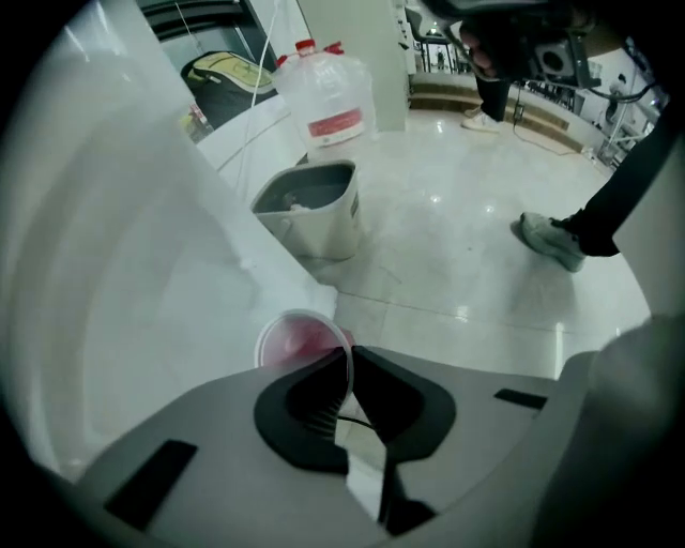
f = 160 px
The point at 240,176 or the point at 416,207, which one's closer? Answer: Closer: the point at 240,176
Need depth of the point at 406,229 from the camera. Report lengths in mm. A rough figure will do. Answer: The depth is 474 mm.
How far is it from the point at 406,229 over to the point at 218,167 in mm? A rough figure will do. Answer: That's roughly 585 mm.
I need to know which of the point at 322,295 and the point at 404,239 is farther from the camera. Answer: Probably the point at 404,239.
